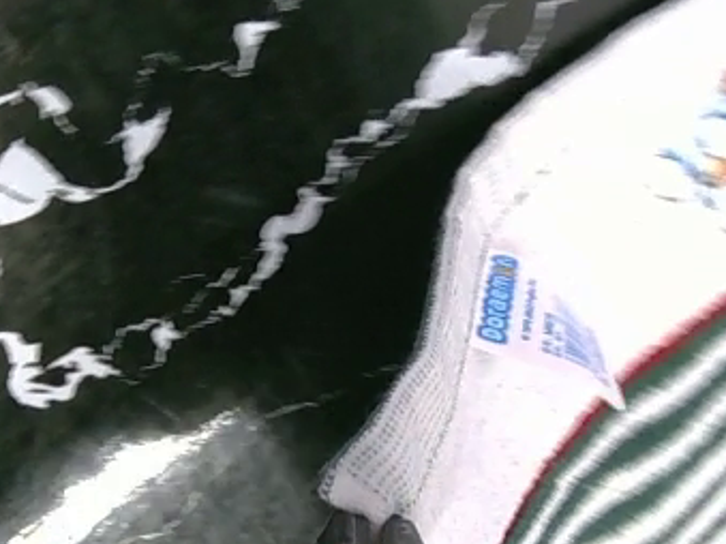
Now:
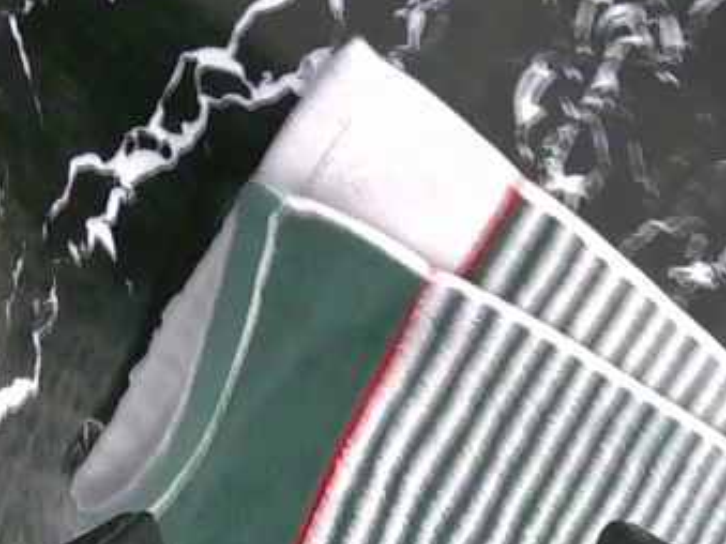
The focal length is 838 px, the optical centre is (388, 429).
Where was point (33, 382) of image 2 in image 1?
[515, 64]
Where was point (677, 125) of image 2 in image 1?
out of view
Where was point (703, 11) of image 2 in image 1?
out of view
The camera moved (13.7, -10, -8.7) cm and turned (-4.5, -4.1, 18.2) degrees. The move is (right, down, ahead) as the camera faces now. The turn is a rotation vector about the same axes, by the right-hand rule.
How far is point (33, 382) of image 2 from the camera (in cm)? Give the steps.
Match in image 1: (515, 64)
Lens distortion: small
Corrected for the turn = (515, 64) rotated by (4.5, 4.1, -18.2) degrees = (445, -52)
Disparity in y = -52 − 382 = -434 px
Pixels from centre = -52 − 429 = -481 px
Depth = (focal length × move down − pixels from centre × move ahead) ÷ disparity = (838 × (-10) − (-481) × (-8.7)) ÷ (-434) = (-8380 − 4184.7) ÷ (-434) = -12564.7 ÷ (-434) = 29.0 cm
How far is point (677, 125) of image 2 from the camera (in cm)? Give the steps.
Match in image 1: out of view, so can't triangulate
Estimated depth ≈ 35.6 cm
